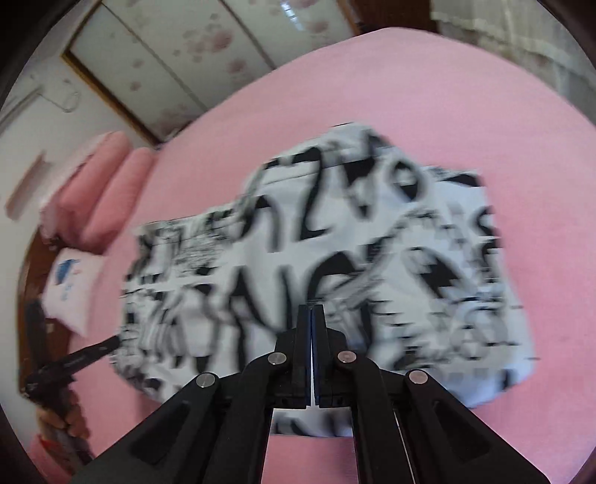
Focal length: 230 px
How far apart are the point at (426, 382) and the point at (289, 364) in real space, point to point, in m? Leave out the unit.
Answer:
0.05
How far apart are the point at (325, 345) and the point at (345, 385) in real space, point to point, in m? Leave out the unit.
Answer:
0.02
How far apart are the point at (342, 393) and the point at (408, 385) in real space, point to point, in m? Leave out the unit.
Answer:
0.02
The point at (345, 385) — depth, in m? Leave out the unit.
Answer:
0.07
Camera-to-point at (374, 371) range, in m? Leave out the unit.
Answer:
0.07
checking depth order, the point at (426, 382) or the point at (325, 345) nearer the camera?
Answer:
point at (426, 382)
